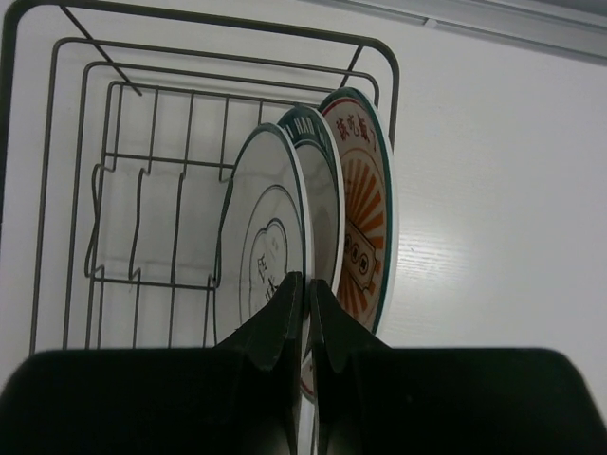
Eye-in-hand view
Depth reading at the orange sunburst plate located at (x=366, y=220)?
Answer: approximately 183mm
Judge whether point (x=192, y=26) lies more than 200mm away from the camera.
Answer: yes
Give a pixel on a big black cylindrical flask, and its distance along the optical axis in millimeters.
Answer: This image doesn't seem to have a big black cylindrical flask in it.
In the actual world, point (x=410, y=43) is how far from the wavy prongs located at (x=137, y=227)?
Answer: approximately 310mm
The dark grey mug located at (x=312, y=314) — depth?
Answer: This photo doesn't show any dark grey mug.
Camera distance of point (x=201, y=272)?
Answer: approximately 346mm
